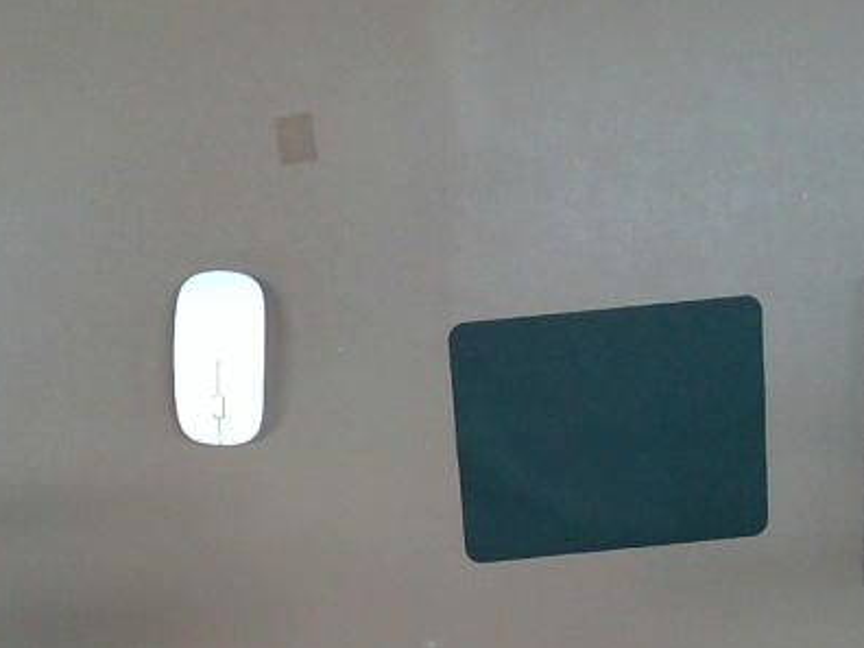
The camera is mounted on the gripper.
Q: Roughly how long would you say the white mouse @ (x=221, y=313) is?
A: Around 4.4 in
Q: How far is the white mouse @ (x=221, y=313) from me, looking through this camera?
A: Around 21.5 in
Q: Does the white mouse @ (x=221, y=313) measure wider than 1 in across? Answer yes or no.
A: Yes
